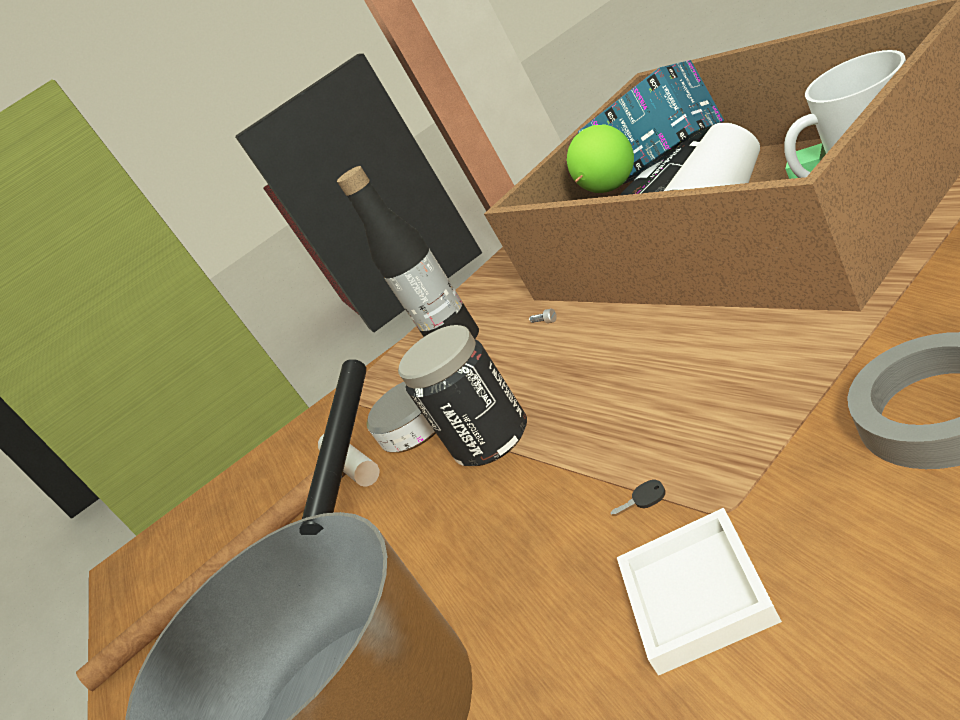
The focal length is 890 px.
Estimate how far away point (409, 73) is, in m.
2.629
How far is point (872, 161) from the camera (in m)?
0.700
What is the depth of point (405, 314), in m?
3.179
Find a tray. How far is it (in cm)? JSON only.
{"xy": [695, 592], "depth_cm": 56.5}
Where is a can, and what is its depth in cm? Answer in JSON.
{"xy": [398, 422], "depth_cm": 87.8}
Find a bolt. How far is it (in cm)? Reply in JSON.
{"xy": [545, 316], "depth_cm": 95.0}
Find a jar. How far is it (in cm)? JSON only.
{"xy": [463, 396], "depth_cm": 76.3}
